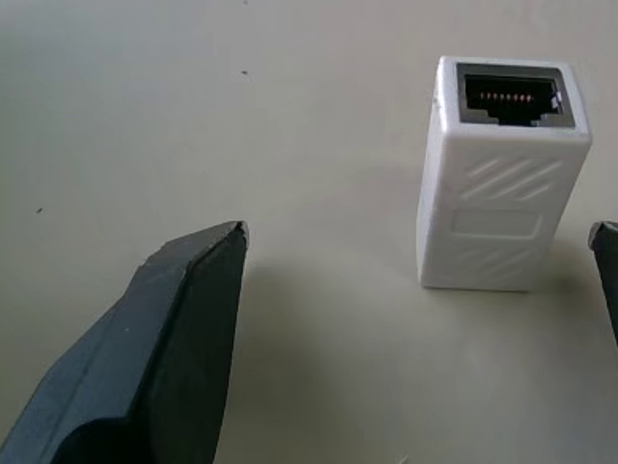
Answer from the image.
<question>Of the spot at pixel column 248, row 275 and the white coupler at pixel column 505, row 170, which is a longer way from the camera?</question>
<answer>spot at pixel column 248, row 275</answer>
<question>In this picture, how far from the camera is the spot at pixel column 471, row 220? Measure in inches. A rough figure will do.</question>
<answer>4</answer>
<question>camera to the spot at pixel column 520, row 383 distance pls
Measure in inches. A rough figure will do.</question>
<answer>4</answer>
<question>what is distance of the spot at pixel column 278, row 277 to the camera
Measure in inches. A rough figure will do.</question>
<answer>4</answer>
